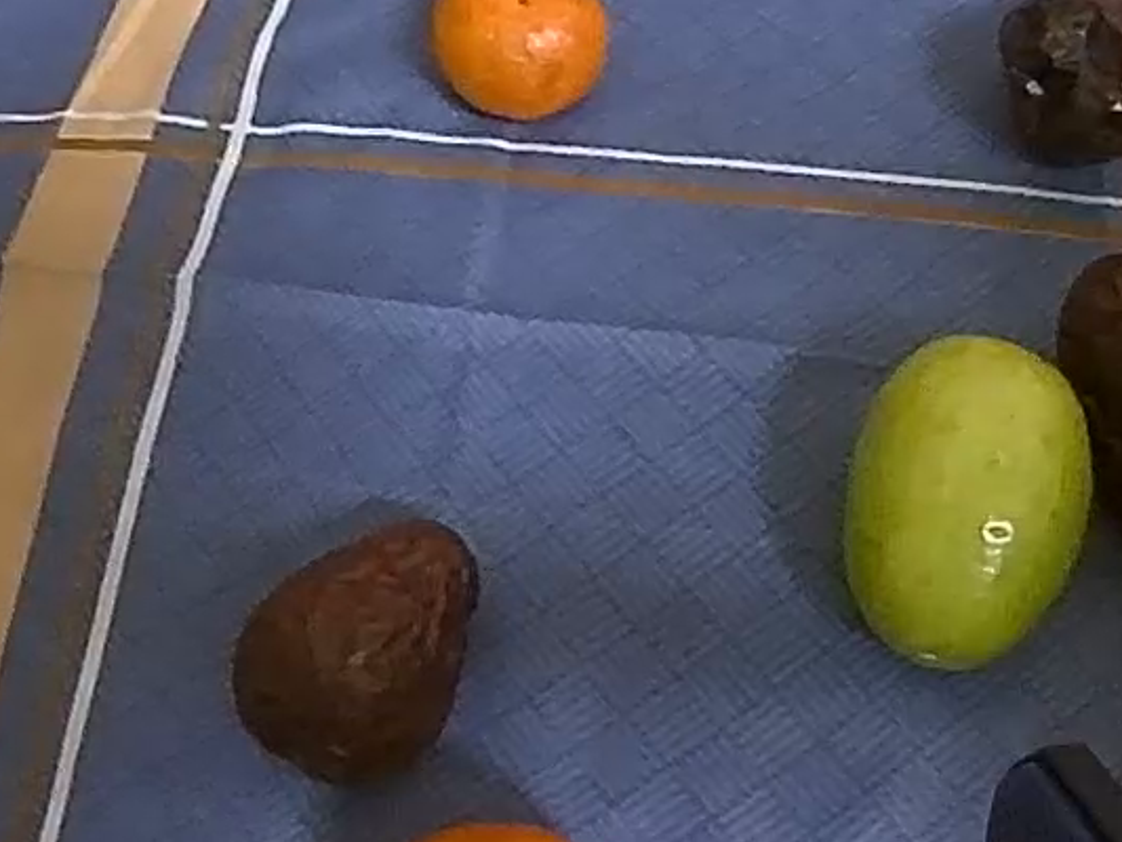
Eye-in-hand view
[request] Answer false or true: the dark avocado at pixel (352, 653) is to the left of the large green fruit at pixel (969, 499). Format: JSON
[reply] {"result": "true"}
[request] If I nudge the large green fruit at pixel (969, 499) closer to the dark avocado at pixel (352, 653), which way does it travel in the photo, right or left? Format: JSON
[reply] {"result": "left"}
[request] Sweeping your gaze up the frame from its lower edge, which would you notice first, the large green fruit at pixel (969, 499) or the dark avocado at pixel (352, 653)? Format: JSON
[reply] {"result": "the dark avocado"}
[request] In image coordinates where y increases downward, which object has the bigger y value: the dark avocado at pixel (352, 653) or the large green fruit at pixel (969, 499)? Format: JSON
[reply] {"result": "the dark avocado"}
